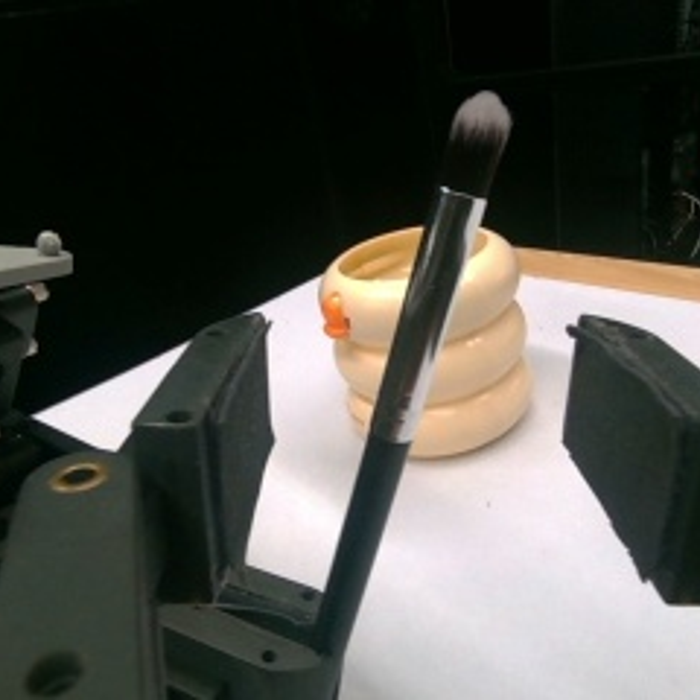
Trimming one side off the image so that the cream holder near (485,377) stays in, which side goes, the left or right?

Left.

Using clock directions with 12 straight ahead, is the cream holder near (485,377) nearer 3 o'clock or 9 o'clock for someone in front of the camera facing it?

9 o'clock.

